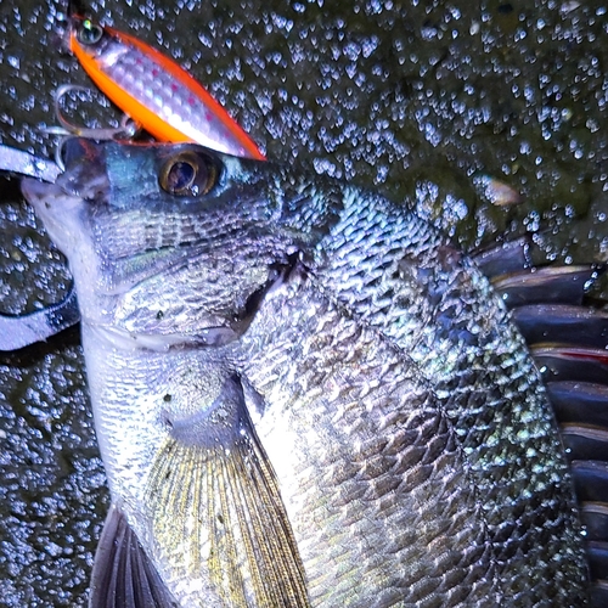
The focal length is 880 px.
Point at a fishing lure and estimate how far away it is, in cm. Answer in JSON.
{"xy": [155, 89], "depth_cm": 26.2}
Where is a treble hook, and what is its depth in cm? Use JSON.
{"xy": [84, 130], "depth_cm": 26.1}
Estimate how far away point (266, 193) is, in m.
0.247
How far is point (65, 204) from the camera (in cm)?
23.9
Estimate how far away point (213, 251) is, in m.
0.244
